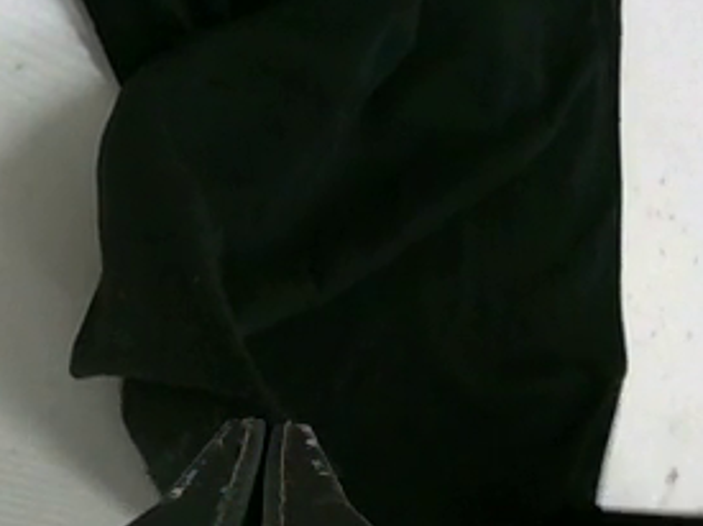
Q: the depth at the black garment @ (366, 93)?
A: 39.6 cm
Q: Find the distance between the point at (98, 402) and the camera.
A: 31.5 cm
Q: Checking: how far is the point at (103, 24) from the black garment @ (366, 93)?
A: 10.8 cm
